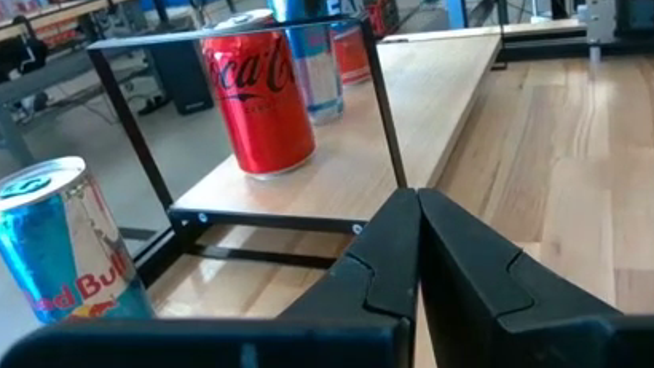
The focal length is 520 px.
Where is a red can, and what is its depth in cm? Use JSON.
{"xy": [249, 64], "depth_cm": 37.2}
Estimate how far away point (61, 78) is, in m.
3.079
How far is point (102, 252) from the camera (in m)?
0.270
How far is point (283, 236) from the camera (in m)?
0.415
